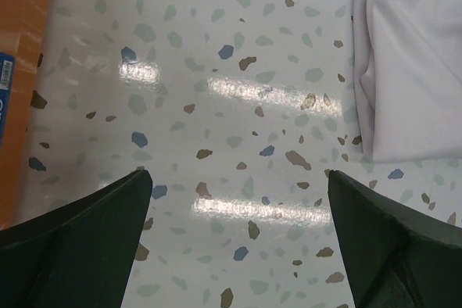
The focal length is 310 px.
[request] I'm aiming for the cloth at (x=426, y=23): left or right from here?
[reply] Right
[request] How should I move, left or right, to get my gripper in line with the blue printed label?
[reply] Left
[request] What is the remaining forward travel for the fingers to reach the cloth?
[reply] 21.3 centimeters
